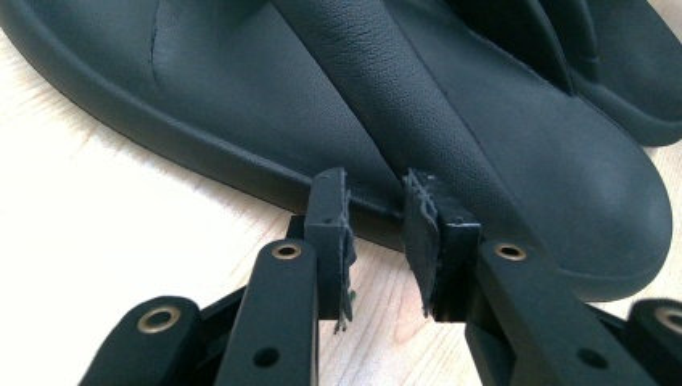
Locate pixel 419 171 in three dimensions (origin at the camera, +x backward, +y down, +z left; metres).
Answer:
(-0.089, -0.006, -0.020)

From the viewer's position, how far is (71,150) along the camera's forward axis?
0.113 m

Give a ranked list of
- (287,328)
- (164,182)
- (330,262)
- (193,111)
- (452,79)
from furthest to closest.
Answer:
(452,79)
(164,182)
(193,111)
(330,262)
(287,328)

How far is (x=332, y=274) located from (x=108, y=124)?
8.7 cm

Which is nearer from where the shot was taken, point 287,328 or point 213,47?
point 287,328

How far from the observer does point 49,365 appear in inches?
3.86

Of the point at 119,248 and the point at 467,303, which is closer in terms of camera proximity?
the point at 467,303

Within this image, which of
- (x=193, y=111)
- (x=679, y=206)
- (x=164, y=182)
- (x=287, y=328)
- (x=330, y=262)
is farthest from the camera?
(x=679, y=206)

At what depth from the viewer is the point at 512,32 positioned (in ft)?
0.609

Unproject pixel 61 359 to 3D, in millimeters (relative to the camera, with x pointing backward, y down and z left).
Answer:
(-99, 48, 80)

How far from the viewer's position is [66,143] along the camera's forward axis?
4.47 inches

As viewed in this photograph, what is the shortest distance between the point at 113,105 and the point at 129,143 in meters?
0.031

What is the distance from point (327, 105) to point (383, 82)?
3.9 centimetres

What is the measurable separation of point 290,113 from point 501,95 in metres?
0.119

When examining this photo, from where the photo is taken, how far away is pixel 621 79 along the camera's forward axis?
0.224 meters

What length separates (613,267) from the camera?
0.136 meters

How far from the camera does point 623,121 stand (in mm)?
200

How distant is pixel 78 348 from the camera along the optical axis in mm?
101

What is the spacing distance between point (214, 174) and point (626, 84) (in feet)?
0.854

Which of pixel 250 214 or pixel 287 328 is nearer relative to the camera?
pixel 287 328

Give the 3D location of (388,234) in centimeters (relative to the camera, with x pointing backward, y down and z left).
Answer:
(-10.4, 1.2, -1.4)

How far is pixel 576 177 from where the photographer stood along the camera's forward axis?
6.30 inches

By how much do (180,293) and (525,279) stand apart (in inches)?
3.93
